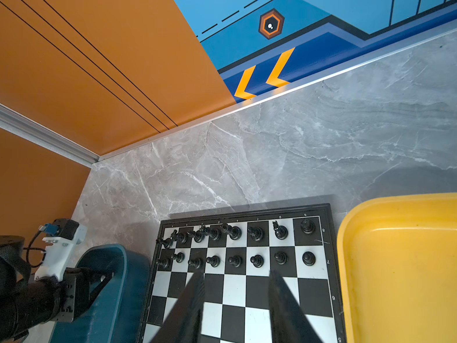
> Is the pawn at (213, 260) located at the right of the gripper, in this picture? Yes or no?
No.
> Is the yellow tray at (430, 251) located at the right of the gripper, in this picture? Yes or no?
Yes.
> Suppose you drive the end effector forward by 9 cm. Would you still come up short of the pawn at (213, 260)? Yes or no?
Yes.
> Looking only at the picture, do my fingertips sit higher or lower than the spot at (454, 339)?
Higher.
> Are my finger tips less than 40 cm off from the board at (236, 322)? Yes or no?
Yes.
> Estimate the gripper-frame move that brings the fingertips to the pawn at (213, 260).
Left 3.0 cm, down 16.4 cm, forward 14.7 cm.
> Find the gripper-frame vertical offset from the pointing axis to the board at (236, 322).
Down 19.7 cm.
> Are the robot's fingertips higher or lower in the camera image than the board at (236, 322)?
Higher.
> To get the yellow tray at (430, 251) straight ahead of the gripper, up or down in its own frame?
Down.
